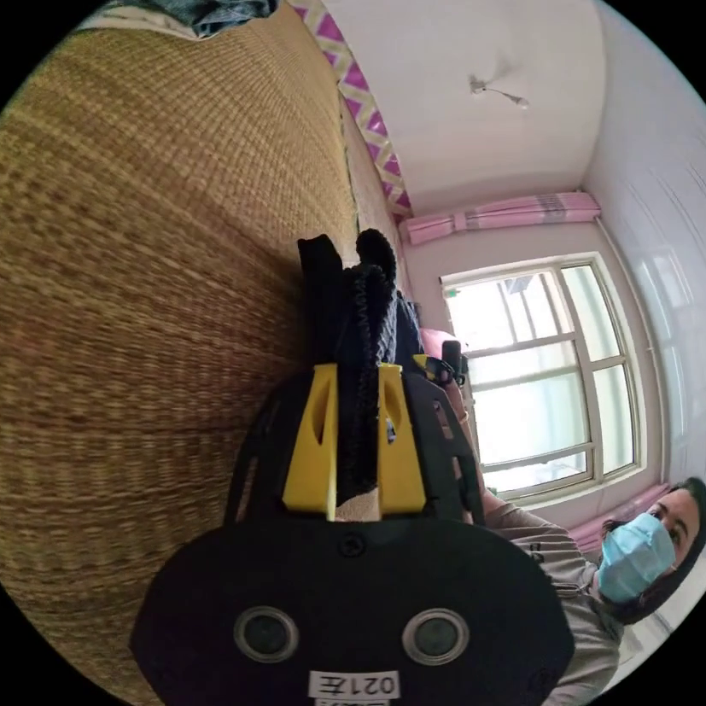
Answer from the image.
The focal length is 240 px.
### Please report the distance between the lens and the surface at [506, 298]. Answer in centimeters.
Depth: 197.5 cm.

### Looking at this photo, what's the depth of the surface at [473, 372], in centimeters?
About 199.8 cm.

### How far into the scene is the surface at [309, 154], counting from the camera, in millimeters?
323 mm.

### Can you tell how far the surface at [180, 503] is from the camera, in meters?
Roughly 0.085 m from the viewpoint.

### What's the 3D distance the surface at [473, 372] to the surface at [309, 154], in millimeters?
About 2097 mm apart.

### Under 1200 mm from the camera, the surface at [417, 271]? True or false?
False

